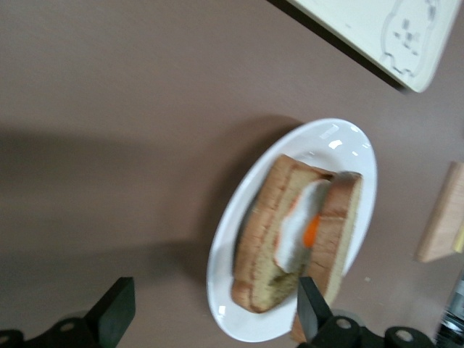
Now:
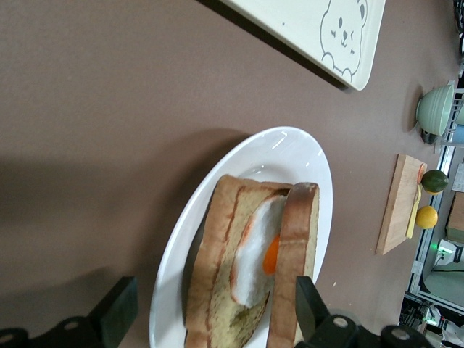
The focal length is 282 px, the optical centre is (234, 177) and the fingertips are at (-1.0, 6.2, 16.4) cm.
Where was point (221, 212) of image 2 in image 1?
[274, 184]
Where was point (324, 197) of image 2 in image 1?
[366, 189]
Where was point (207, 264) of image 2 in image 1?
[258, 225]
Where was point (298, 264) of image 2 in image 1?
[334, 237]
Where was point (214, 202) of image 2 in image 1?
[270, 175]
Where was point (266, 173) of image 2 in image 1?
[316, 159]
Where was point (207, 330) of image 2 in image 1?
[251, 280]
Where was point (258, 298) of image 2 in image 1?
[295, 266]
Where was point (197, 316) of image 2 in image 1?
[244, 267]
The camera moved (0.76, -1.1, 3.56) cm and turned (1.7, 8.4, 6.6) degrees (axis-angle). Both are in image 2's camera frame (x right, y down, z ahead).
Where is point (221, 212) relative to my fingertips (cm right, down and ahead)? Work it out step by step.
In image 1: (274, 184)
Lens distortion: small
Without the rotation = (274, 184) rotated by (-1.7, -8.4, -6.6) degrees = (234, 190)
Disparity in y = 190 - 212 = -22 px
Pixels from centre = 190 - 177 = 13 px
Depth = (focal length * move down - pixels from centre * move ahead) / disparity = (282 * (-1.1) - 13 * 3.56) / (-22) = (-310.2 - 46.28) / (-22) = -356.48 / (-22) = 16.2 cm
Right of the camera = (x - centre x) * depth / focal length = (221 - 234) * 16.2 / 282 = -0.7 cm
Down from the camera = (y - centre y) * depth / focal length = (212 - 177) * 16.2 / 282 = 2.0 cm
From the fingertips = (right, down, depth) - fingertips = (-0.7, 2.0, 16.2) - (-1.0, 6.2, 16.4) = (0.3, -4.2, -0.2) cm
Between the fingers? no
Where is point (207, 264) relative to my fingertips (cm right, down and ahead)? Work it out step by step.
In image 1: (258, 225)
Lens distortion: small
Without the rotation = (258, 225) rotated by (-1.7, -8.4, -6.6) degrees = (223, 233)
Disparity in y = 233 - 264 = -31 px
Pixels from centre = 233 - 177 = 56 px
Depth = (focal length * move down - pixels from centre * move ahead) / disparity = (282 * (-1.1) - 56 * 3.56) / (-31) = (-310.2 - 199.36) / (-31) = -509.56 / (-31) = 16.4 cm
Right of the camera = (x - centre x) * depth / focal length = (207 - 234) * 16.4 / 282 = -1.6 cm
Down from the camera = (y - centre y) * depth / focal length = (264 - 177) * 16.4 / 282 = 5.1 cm
From the fingertips = (right, down, depth) - fingertips = (-1.6, 5.1, 16.4) - (-1.0, 6.2, 16.4) = (-0.6, -1.1, 0.0) cm
Between the fingers? maybe
